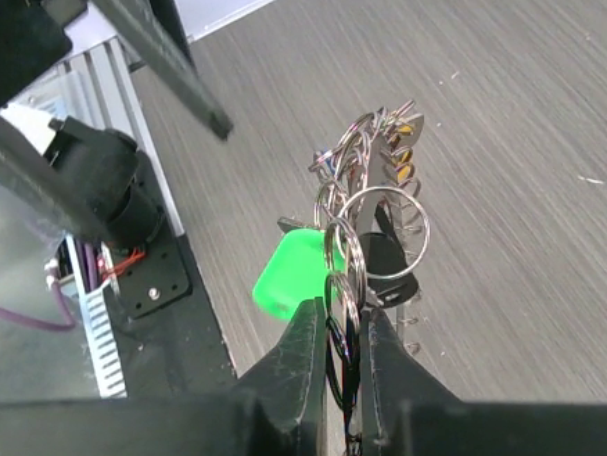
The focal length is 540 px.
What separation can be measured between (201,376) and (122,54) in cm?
45.8

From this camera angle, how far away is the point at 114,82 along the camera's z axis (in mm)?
725

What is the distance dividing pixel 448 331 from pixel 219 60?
0.440m

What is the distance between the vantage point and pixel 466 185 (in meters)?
0.516

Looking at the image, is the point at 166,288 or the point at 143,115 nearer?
the point at 166,288

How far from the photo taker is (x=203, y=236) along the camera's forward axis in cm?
57.7

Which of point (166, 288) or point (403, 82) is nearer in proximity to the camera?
point (166, 288)

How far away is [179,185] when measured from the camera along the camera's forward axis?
61.7 centimetres

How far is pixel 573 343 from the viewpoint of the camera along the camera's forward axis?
16.61 inches

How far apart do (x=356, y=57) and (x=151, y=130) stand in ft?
0.841

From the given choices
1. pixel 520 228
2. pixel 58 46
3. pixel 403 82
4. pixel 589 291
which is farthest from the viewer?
pixel 403 82

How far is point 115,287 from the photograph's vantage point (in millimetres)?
573

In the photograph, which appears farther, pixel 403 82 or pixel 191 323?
pixel 403 82

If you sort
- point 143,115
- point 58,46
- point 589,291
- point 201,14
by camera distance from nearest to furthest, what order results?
point 58,46
point 589,291
point 143,115
point 201,14

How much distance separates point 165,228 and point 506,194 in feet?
1.136

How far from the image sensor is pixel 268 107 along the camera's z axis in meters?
0.632

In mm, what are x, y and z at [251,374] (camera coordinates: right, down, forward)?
(-9, 25, 92)

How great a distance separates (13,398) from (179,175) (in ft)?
0.913

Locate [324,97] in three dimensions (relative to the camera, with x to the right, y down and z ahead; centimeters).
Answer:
(2.5, -14.5, 61.5)

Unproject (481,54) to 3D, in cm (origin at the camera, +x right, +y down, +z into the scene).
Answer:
(19.4, -18.9, 58.1)

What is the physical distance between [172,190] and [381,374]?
1.816 ft

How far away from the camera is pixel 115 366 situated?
534mm

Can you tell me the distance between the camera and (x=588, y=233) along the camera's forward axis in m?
0.459
